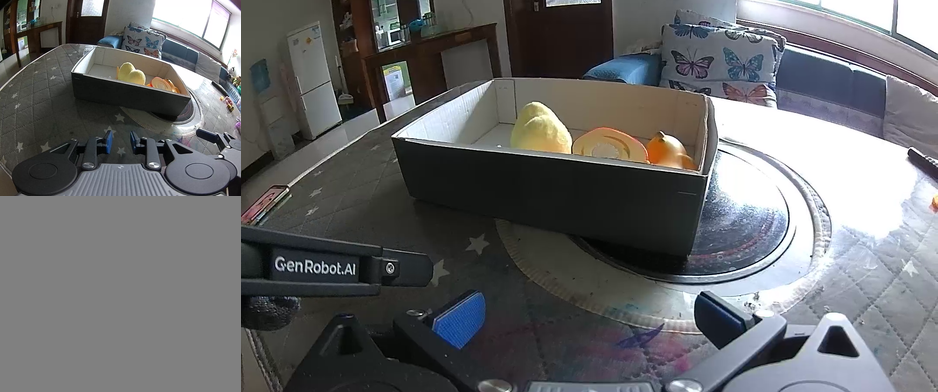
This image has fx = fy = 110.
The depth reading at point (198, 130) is 19 centimetres.
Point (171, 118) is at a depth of 27 centimetres.
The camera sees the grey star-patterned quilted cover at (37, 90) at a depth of 26 centimetres.
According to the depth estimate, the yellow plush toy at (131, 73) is 25 centimetres from the camera.
